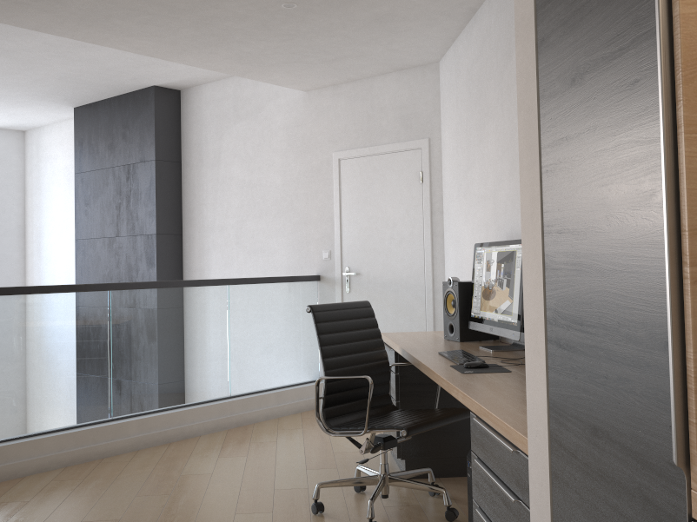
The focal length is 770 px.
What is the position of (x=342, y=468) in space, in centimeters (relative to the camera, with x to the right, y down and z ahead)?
(-3, 121, 453)

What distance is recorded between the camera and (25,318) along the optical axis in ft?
15.2

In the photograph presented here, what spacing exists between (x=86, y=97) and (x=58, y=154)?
159 cm

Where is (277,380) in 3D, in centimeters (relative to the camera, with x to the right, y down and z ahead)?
(-57, 96, 622)

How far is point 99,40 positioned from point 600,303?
14.6 ft

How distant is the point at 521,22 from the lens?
184 cm

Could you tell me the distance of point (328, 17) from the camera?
15.3 ft

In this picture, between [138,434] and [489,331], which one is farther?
[138,434]

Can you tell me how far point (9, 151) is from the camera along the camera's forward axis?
9776 mm

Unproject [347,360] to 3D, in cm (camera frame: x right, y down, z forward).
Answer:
(-1, 49, 379)

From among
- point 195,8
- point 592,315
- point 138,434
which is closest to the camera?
point 592,315

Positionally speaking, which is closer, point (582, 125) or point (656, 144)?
point (656, 144)

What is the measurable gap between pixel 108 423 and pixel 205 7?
2678 mm

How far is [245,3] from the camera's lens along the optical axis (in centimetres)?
437

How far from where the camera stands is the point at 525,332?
1.88 metres

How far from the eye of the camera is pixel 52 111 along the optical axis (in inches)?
344

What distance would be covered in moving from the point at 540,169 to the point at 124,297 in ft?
12.9

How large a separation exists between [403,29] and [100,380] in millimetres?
3002

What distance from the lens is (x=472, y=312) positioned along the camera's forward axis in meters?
4.13

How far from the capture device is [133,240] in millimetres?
7816

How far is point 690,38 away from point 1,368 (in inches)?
171

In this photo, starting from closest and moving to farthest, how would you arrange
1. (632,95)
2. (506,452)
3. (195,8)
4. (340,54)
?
(632,95)
(506,452)
(195,8)
(340,54)

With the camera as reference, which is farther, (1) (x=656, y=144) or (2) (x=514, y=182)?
(2) (x=514, y=182)
